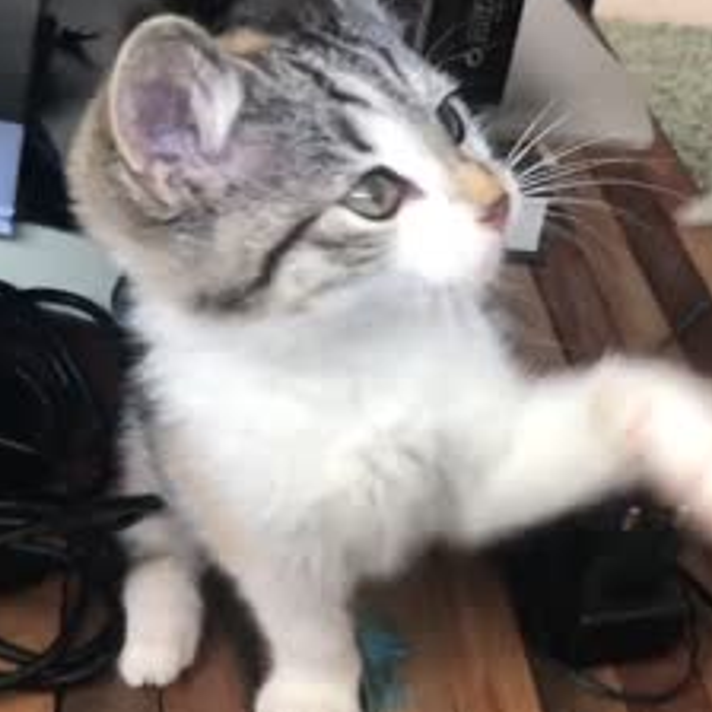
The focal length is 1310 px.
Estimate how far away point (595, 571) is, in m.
0.32
